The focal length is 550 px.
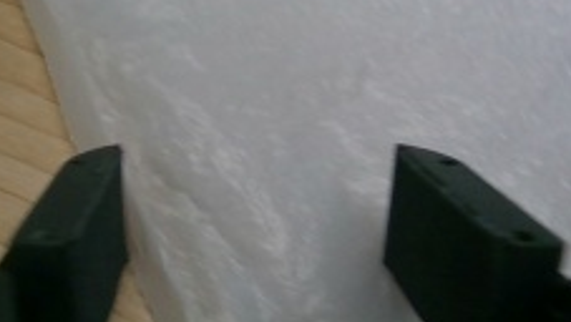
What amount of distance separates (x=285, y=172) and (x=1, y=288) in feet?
0.228

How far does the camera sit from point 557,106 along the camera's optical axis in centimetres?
13.7

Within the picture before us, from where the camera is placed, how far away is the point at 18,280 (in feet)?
0.210

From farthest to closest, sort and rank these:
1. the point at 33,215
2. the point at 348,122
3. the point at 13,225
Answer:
the point at 348,122 → the point at 13,225 → the point at 33,215

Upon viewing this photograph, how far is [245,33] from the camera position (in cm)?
13.8

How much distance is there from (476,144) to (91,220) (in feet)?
0.295

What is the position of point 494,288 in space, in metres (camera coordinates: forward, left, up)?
(0.071, -0.025, -0.016)

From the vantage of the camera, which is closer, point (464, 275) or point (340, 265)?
point (464, 275)

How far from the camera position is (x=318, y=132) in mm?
126

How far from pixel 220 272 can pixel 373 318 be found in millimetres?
30

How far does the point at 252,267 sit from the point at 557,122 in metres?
0.079

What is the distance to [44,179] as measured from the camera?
0.368 feet

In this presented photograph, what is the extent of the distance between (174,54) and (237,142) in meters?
0.029

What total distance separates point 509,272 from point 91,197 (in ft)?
0.182

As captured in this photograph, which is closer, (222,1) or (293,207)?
(293,207)

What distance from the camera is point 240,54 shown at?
5.29 inches

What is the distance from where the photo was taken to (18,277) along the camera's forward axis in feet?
0.210

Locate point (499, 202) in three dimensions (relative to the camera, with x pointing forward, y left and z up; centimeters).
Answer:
(8.0, -2.9, -0.6)

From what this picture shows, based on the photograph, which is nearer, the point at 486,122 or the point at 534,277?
the point at 534,277

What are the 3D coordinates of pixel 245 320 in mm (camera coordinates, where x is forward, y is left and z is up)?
(103, 8, -30)

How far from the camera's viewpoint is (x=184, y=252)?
0.108 metres

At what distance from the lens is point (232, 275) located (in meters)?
0.107

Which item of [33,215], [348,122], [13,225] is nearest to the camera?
[33,215]
